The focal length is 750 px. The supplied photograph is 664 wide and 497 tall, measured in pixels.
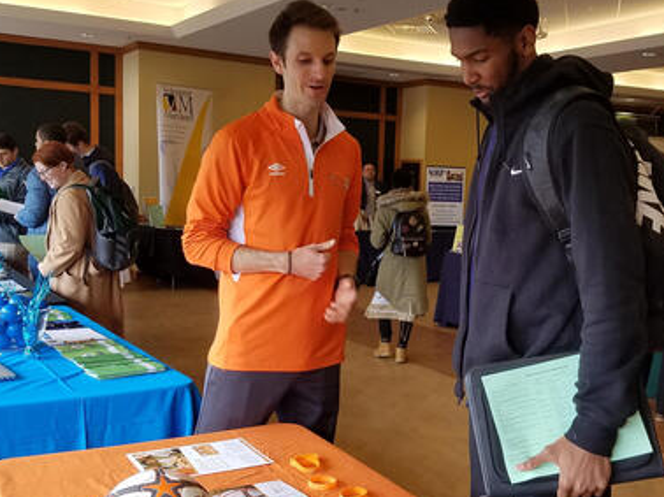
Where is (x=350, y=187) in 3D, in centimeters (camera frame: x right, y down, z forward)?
(5, -17, 207)

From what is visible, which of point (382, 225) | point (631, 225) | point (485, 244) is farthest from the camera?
point (382, 225)

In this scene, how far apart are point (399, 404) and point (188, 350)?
1.91 metres

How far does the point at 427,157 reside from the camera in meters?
11.4

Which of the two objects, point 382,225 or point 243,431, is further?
point 382,225

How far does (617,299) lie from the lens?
1056mm

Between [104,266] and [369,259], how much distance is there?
19.7 feet

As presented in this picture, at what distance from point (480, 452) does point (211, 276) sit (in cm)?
766

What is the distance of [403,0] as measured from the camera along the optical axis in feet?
20.5

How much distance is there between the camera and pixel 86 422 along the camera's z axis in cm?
203

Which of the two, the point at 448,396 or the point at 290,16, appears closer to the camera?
the point at 290,16

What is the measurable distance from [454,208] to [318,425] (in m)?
9.60

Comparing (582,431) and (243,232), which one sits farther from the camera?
(243,232)

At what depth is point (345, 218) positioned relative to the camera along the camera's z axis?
6.88 ft

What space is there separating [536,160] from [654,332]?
13.1 inches

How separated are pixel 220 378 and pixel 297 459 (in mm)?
450

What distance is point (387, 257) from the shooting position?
5.44 metres

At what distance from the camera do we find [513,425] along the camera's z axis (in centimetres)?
116

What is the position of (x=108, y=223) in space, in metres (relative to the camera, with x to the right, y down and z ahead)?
(-0.89, -0.10, 3.13)

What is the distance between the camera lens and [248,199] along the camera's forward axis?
1.88 metres

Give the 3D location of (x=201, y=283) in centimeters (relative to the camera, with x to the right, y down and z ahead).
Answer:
(-147, 39, 876)

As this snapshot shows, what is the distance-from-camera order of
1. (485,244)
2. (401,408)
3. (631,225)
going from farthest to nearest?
(401,408)
(485,244)
(631,225)

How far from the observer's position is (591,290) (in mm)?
1079
